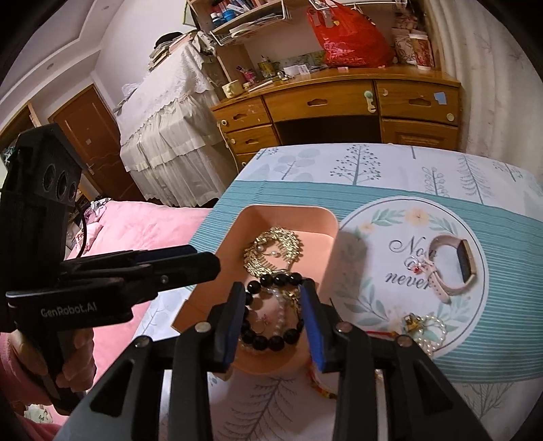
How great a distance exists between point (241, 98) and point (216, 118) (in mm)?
223

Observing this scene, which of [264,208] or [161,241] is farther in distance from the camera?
[161,241]

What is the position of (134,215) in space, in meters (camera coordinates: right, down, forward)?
(-0.690, -0.093, 0.871)

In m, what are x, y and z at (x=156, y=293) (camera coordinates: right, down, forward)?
(-0.064, 0.033, 0.100)

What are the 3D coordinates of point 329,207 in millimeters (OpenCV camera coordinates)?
(78, -36, 276)

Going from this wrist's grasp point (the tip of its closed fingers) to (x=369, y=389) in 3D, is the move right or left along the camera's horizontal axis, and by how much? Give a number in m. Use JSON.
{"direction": "right", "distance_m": 0.027}

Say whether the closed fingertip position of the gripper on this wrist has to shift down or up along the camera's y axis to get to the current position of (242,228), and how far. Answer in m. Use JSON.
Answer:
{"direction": "up", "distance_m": 0.044}

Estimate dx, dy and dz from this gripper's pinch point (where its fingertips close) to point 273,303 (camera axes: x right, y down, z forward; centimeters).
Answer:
(0.0, 3.7, 8.4)

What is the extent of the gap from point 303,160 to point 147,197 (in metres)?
2.32

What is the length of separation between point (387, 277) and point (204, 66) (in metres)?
1.34

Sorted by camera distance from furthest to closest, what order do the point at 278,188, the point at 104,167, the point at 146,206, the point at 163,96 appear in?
the point at 104,167
the point at 163,96
the point at 146,206
the point at 278,188

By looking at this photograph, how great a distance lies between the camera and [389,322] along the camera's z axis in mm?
158

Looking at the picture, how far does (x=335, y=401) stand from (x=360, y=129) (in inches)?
34.77

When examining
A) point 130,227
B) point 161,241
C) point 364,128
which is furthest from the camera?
point 130,227

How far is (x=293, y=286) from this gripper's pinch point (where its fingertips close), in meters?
0.09

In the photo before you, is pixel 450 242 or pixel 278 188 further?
pixel 278 188

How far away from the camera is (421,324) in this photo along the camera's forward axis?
13.7 centimetres

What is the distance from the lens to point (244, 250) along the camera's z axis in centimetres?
26.5

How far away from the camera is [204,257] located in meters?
0.12

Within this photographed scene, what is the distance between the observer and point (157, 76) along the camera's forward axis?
0.99 m

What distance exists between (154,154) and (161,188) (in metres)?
0.42

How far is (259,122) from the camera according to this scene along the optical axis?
919 millimetres

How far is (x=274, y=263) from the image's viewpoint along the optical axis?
0.25 metres

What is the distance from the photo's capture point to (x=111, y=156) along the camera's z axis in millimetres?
2282

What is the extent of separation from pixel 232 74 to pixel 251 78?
135 mm

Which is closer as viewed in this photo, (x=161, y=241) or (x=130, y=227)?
(x=161, y=241)

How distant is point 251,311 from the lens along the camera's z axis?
0.703 ft
